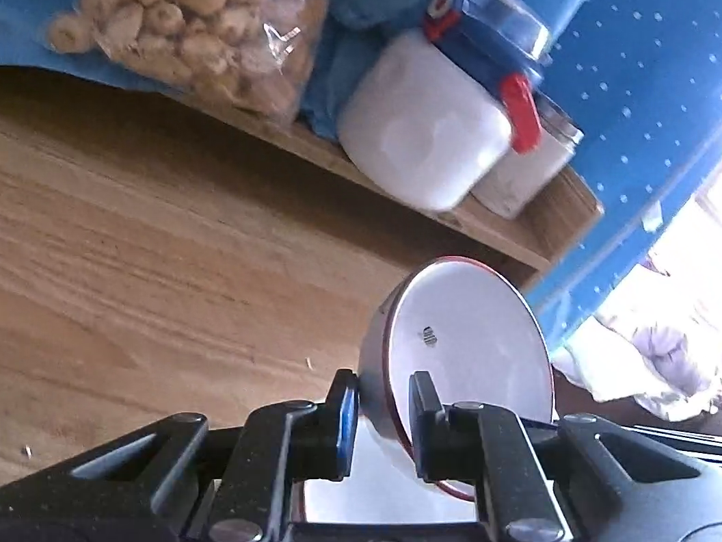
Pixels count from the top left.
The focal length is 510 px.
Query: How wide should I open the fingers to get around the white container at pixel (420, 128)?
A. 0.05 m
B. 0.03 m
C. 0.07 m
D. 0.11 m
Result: D
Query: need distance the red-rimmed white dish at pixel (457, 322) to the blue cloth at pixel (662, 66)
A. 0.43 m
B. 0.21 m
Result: A
